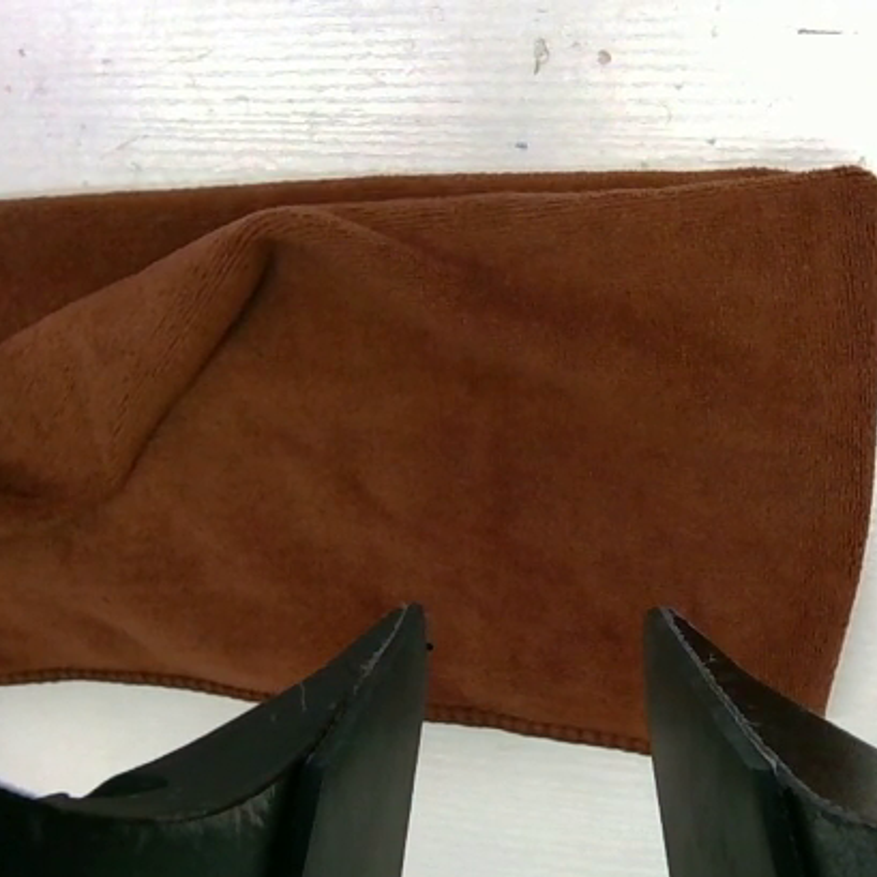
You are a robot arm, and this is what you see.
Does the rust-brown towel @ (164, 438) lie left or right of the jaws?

Left.

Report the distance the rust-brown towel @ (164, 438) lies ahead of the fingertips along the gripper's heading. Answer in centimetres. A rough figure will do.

9 cm.

